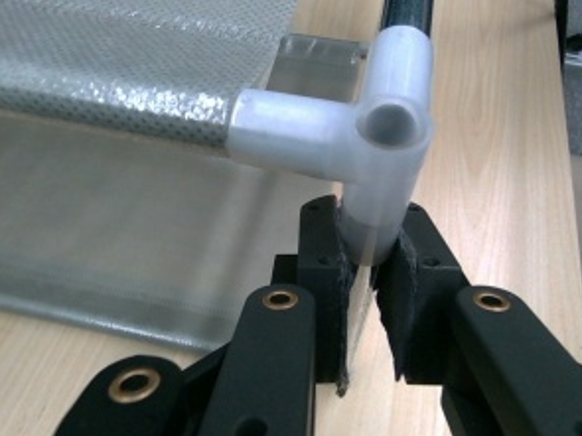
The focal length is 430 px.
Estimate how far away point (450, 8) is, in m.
0.402
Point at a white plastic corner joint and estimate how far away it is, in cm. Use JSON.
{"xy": [354, 145], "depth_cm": 6.7}
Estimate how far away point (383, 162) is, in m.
0.068
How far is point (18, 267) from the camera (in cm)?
25.8
